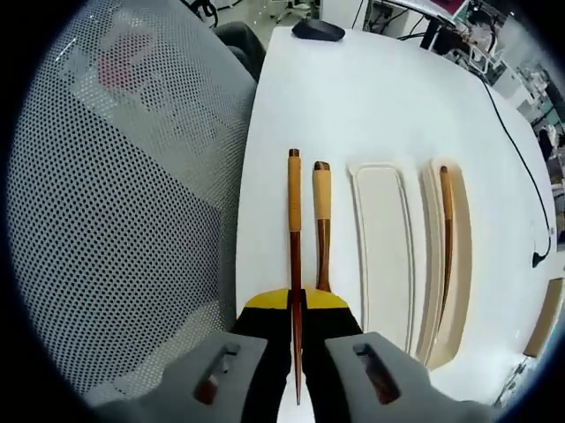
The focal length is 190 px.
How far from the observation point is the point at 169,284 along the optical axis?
116mm

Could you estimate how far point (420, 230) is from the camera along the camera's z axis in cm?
15.5

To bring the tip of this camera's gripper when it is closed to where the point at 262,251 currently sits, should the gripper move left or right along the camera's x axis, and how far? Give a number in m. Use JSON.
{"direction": "left", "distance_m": 0.037}

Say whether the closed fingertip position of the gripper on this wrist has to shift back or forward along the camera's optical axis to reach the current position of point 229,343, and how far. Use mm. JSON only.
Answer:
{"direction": "back", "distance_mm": 74}

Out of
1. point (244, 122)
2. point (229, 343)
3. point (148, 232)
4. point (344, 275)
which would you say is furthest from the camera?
point (244, 122)

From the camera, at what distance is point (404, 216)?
0.159 metres

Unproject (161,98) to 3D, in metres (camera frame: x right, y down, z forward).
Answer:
(-0.102, -0.085, 0.101)

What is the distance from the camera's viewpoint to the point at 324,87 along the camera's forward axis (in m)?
0.203

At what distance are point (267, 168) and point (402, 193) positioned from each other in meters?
0.137

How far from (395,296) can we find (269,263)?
0.123 m

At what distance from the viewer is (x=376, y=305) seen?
142 mm

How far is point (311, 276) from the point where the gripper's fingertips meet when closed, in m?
0.026

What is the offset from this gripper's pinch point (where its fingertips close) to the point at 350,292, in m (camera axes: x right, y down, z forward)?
(0.041, 0.020, 0.019)

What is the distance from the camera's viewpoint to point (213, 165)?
169mm

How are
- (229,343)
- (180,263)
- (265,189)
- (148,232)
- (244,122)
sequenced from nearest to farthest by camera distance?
(229,343) < (148,232) < (180,263) < (265,189) < (244,122)

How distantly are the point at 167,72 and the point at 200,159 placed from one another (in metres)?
0.089

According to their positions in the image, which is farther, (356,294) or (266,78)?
(266,78)

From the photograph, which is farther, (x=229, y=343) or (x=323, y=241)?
(x=323, y=241)

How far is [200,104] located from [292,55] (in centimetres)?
19.3

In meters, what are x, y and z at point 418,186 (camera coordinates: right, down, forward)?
(0.136, -0.022, 0.165)

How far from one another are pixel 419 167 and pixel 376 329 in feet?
0.576

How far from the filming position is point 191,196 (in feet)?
0.471

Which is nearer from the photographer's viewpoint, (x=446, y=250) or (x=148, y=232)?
(x=148, y=232)

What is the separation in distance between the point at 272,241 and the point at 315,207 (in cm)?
4.8

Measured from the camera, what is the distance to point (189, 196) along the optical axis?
142 mm

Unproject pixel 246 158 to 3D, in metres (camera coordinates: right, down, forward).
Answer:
(-0.046, -0.050, 0.183)

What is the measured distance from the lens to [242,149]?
8.10 inches
